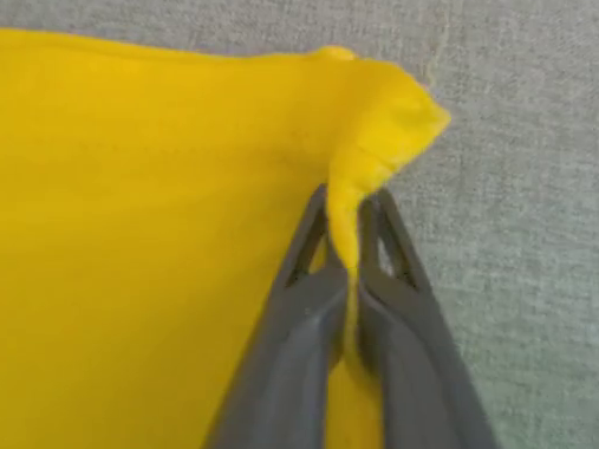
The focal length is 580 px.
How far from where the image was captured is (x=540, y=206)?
4.30 inches

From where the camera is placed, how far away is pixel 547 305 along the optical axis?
0.353ft

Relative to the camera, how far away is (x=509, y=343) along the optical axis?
0.348 feet

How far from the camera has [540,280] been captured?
10.8 cm

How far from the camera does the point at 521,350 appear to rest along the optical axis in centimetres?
10.6

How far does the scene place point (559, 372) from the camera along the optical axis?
0.106 metres

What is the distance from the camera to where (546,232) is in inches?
4.30
